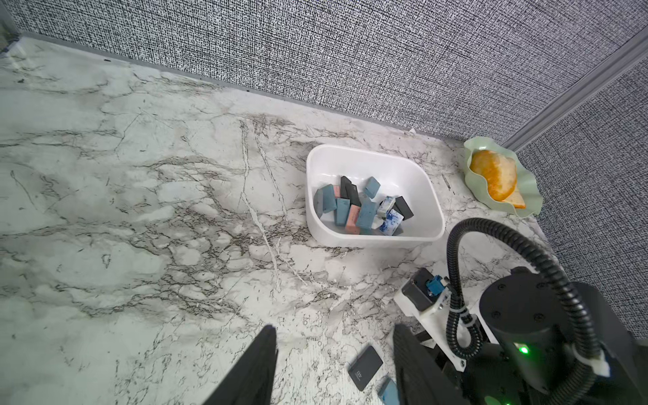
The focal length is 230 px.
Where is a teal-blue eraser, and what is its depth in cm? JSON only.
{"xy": [327, 190], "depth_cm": 38.8}
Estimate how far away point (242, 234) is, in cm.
32.4
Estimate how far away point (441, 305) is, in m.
0.234
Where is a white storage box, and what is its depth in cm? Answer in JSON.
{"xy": [331, 162], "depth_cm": 40.7}
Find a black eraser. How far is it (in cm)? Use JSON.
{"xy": [363, 369], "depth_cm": 29.2}
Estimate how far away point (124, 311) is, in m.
0.243
